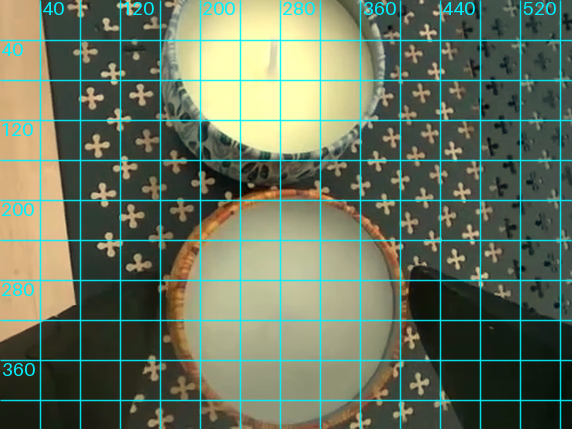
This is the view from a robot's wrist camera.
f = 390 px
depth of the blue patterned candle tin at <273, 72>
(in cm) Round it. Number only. 11
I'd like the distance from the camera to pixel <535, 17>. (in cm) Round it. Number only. 17
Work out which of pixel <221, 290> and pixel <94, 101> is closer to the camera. pixel <221, 290>
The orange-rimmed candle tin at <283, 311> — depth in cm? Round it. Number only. 10
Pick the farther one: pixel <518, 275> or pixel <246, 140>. pixel <518, 275>
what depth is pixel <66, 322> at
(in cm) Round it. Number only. 6
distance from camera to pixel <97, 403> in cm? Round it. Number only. 7
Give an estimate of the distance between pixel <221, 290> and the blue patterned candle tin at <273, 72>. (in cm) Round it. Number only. 6
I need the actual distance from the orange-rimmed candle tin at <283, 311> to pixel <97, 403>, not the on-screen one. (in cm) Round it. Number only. 5
